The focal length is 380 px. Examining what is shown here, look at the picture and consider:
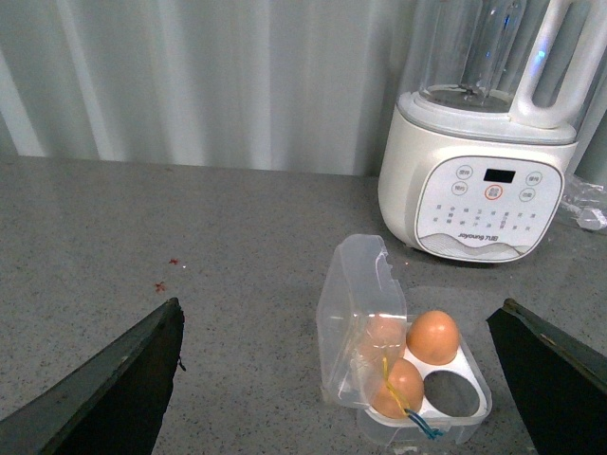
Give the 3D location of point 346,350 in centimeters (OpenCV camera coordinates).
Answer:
(2.8, 7.4, 23.9)

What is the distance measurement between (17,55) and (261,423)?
0.69m

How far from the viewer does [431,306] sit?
1.348 ft

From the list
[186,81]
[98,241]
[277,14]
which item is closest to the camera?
[98,241]

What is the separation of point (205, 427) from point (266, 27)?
21.52 inches

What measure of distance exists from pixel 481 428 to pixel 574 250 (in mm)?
362

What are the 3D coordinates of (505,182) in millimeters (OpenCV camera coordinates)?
(211, -53, 392)

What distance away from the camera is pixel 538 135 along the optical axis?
38.7cm

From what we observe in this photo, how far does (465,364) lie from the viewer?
30.5cm

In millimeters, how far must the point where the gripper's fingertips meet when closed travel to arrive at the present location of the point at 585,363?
54

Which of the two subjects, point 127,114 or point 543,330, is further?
point 127,114

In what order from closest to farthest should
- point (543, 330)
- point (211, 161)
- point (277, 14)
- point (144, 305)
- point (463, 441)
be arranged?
point (543, 330) < point (463, 441) < point (144, 305) < point (277, 14) < point (211, 161)

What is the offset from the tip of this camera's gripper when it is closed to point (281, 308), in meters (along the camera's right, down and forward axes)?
(-0.031, 0.056, 0.290)

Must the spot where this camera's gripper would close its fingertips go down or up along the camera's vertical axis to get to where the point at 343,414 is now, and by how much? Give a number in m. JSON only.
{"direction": "down", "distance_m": 0.120}

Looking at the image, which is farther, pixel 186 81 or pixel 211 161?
pixel 211 161

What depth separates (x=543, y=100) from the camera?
39.7cm

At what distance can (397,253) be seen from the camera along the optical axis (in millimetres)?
494

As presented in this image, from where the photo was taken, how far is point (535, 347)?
0.271 ft

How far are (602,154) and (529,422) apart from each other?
67.6 centimetres

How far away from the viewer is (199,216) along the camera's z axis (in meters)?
0.55

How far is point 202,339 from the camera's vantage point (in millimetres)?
350

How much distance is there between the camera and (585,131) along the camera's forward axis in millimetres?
577

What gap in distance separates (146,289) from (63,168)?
40.5cm

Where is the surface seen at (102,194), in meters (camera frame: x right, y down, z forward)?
(-0.311, -0.060, 0.586)

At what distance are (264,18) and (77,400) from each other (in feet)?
2.02

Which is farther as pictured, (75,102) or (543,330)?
(75,102)

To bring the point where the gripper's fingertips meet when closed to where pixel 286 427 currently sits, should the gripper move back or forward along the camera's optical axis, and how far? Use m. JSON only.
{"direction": "forward", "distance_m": 0.180}
